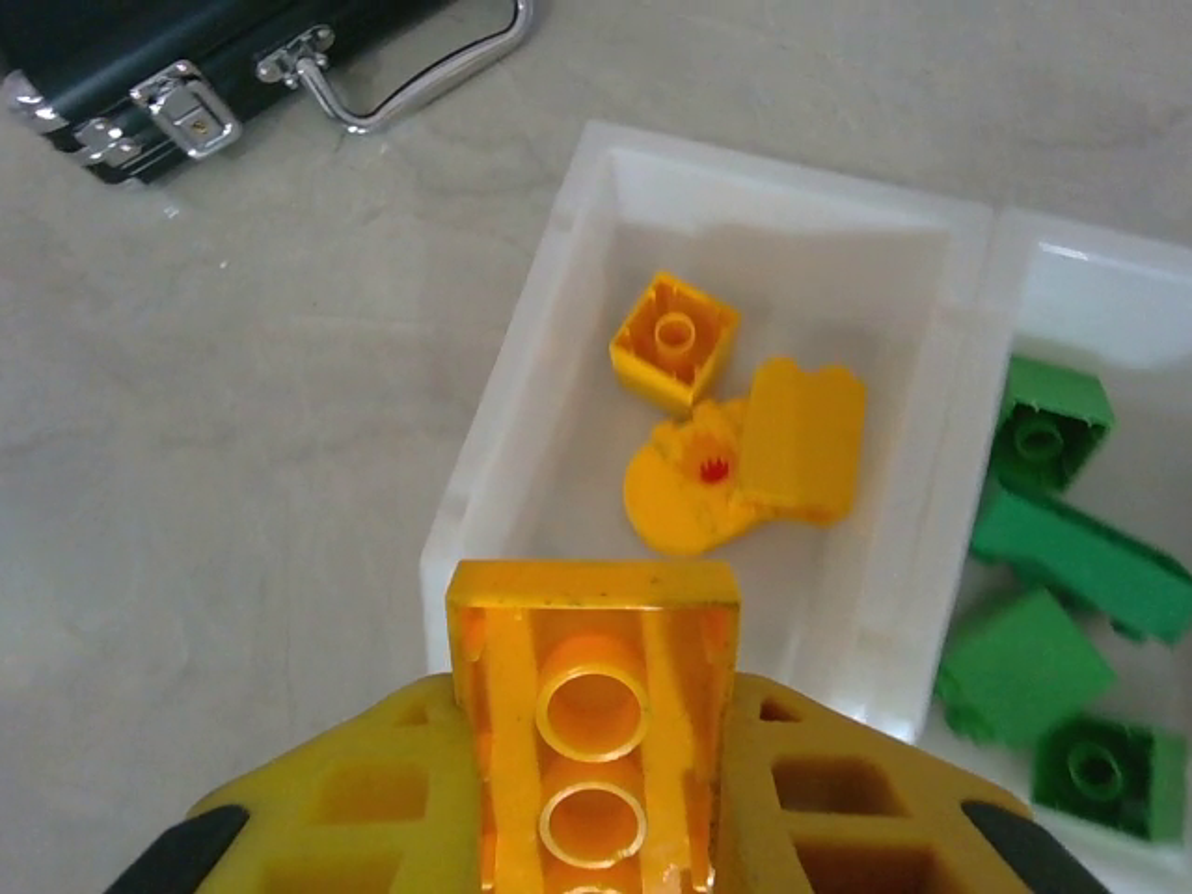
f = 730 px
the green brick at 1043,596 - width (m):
0.048
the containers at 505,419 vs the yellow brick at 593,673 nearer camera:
yellow brick
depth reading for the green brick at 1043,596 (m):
0.216
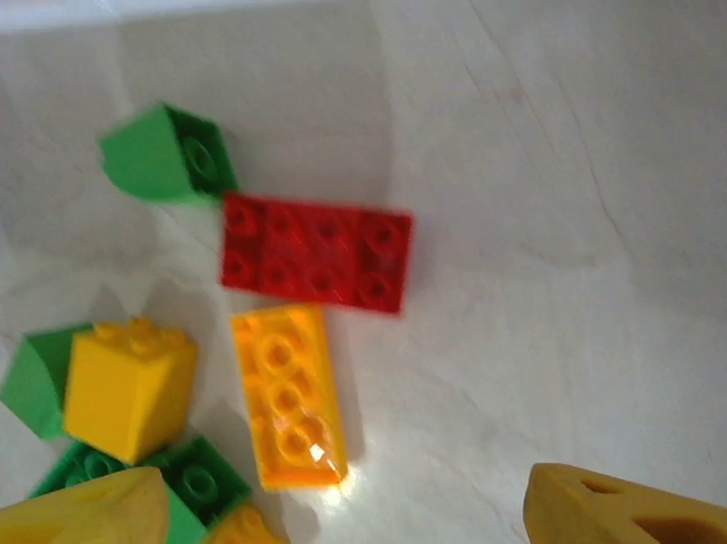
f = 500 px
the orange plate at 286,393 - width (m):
0.033
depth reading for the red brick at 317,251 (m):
0.154
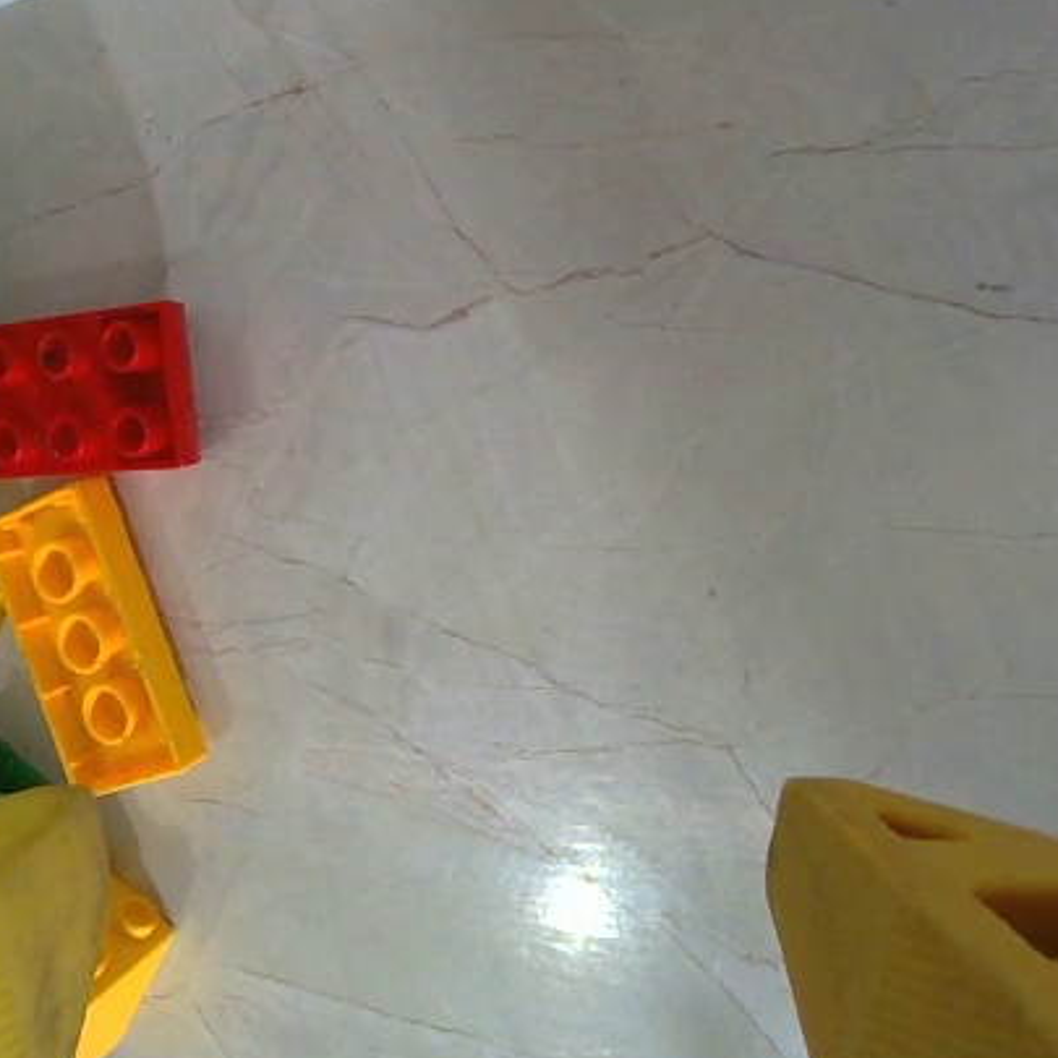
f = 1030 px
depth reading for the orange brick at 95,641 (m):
0.223
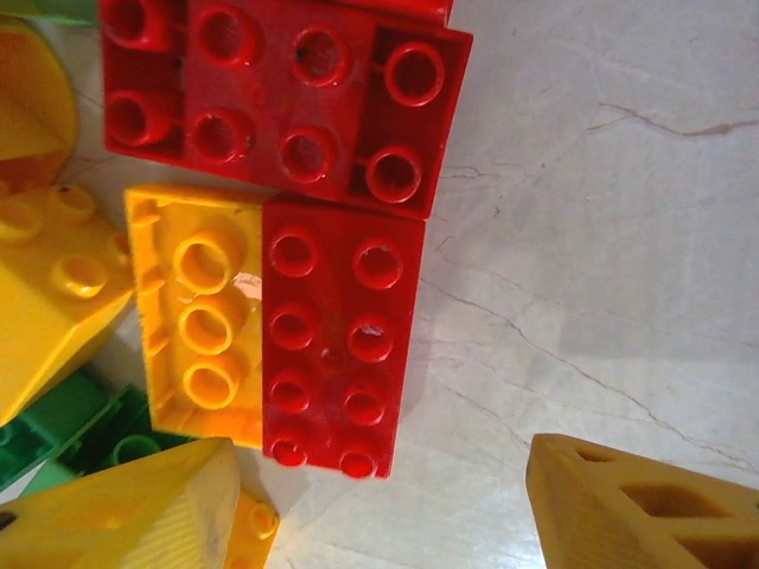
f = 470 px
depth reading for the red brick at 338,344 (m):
0.096
